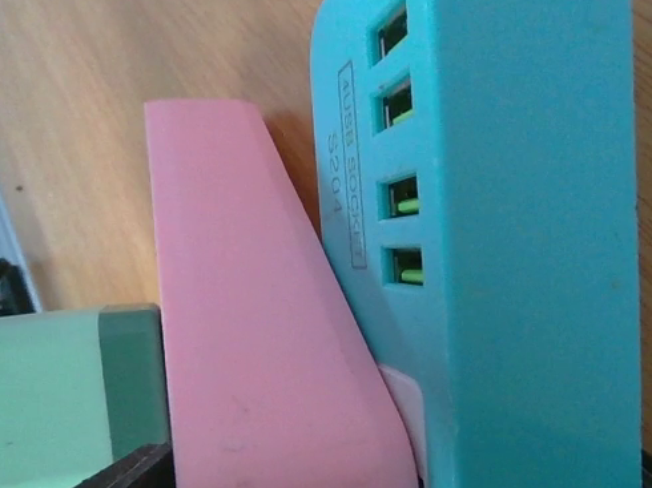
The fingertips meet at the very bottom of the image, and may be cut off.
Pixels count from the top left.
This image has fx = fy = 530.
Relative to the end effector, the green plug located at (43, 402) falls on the left.
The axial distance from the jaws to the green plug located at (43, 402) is 1.5 cm.
